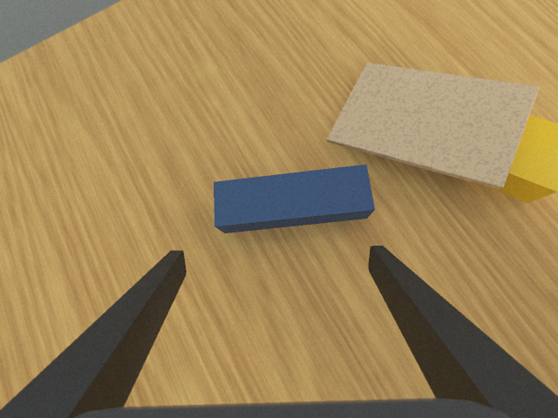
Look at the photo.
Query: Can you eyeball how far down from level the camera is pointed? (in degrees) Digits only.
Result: 74
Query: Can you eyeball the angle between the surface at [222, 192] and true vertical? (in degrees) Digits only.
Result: 90
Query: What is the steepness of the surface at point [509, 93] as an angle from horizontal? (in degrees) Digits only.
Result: 14
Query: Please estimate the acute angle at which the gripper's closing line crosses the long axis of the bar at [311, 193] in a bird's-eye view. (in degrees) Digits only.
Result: 4
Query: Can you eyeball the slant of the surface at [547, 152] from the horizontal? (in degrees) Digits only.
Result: 0
